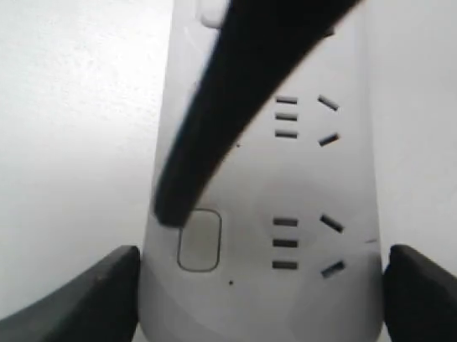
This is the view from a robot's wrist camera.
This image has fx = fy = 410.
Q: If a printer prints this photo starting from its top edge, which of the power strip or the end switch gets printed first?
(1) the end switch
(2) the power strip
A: 1
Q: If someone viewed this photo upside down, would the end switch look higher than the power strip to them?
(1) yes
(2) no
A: 2
